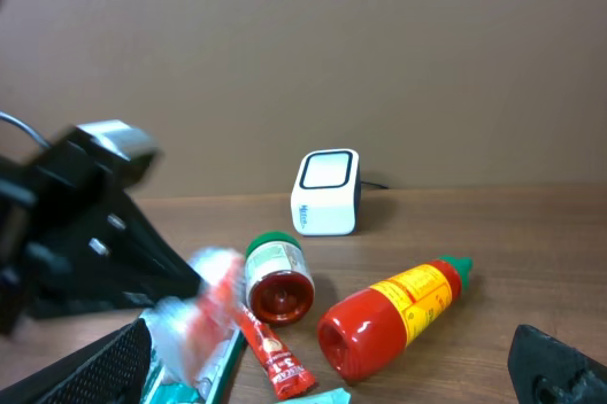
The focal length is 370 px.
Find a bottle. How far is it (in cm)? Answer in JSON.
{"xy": [370, 326], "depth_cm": 27.6}
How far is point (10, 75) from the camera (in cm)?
72.3
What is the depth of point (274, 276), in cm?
34.3
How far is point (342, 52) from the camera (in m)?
0.55
